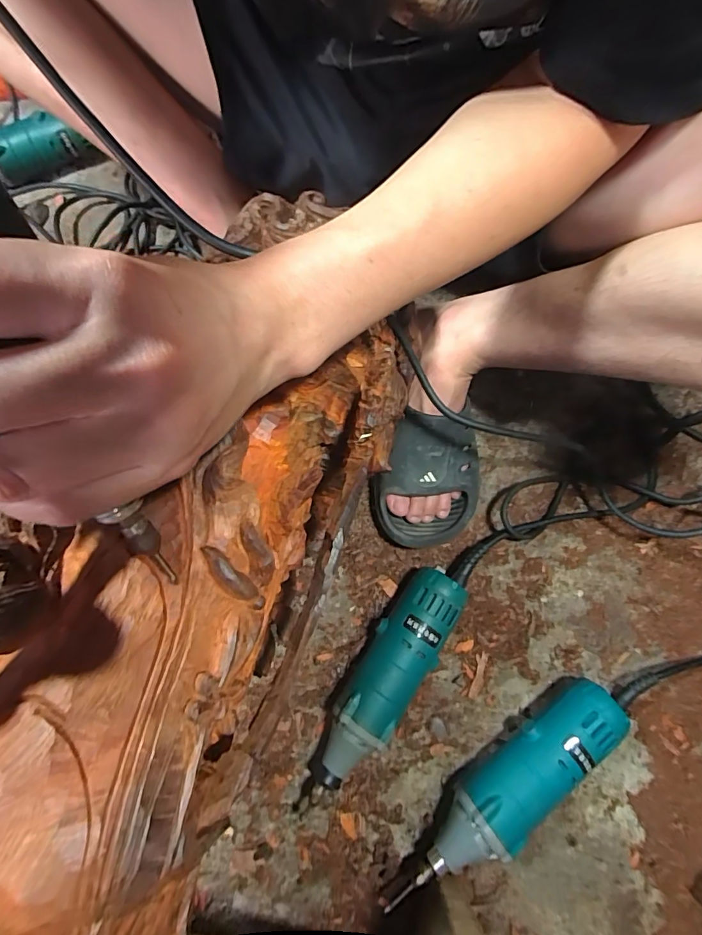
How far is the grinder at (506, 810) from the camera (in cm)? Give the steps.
Edge pixels: (600, 685), (387, 914)
True span ≈ 25.5 cm
Span in the image = √((600 - 387)² + (914 - 685)²) = 313 px
Focal length ≈ 440 px
Depth = focal length · true span / span in the image = 440 · 25.5 / 313 = 35.8 cm
